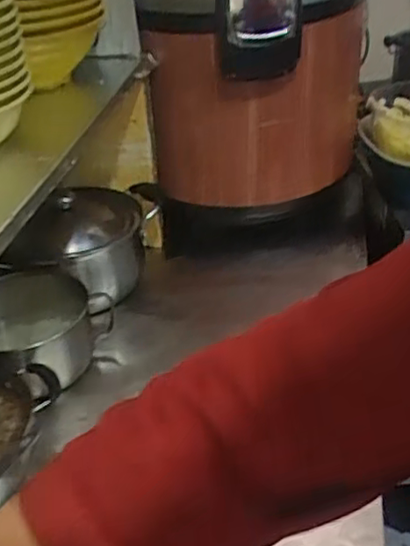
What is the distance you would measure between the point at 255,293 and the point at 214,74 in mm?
304

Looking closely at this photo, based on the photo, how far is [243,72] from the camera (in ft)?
2.88

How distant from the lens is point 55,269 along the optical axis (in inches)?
32.99

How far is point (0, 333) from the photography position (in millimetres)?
836

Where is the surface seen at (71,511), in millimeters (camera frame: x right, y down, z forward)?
(-60, 108, 289)

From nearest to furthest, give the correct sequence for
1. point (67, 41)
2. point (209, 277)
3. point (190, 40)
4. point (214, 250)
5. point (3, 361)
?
point (3, 361), point (67, 41), point (190, 40), point (209, 277), point (214, 250)

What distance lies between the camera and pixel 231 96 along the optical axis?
0.90m

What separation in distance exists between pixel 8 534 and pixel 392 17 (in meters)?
1.46

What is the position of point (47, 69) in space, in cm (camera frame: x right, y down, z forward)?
(-18.6, -24.0, 78.7)

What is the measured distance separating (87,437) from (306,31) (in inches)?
27.55

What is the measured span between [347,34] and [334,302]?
728 mm

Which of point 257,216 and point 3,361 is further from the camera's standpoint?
point 257,216

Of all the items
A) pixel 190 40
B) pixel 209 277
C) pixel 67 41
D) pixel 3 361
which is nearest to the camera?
pixel 3 361

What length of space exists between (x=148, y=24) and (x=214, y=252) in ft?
1.15

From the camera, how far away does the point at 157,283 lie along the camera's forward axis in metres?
0.95

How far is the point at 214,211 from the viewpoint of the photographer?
1012mm

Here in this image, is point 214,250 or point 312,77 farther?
point 214,250

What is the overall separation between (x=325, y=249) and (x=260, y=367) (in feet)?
2.30

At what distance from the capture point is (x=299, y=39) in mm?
874

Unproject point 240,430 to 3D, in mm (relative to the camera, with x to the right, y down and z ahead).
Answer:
(17, 75, 311)

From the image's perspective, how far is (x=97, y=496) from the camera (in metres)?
0.29

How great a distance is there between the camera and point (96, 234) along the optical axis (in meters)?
0.88

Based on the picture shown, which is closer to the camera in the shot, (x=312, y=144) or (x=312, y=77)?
(x=312, y=77)
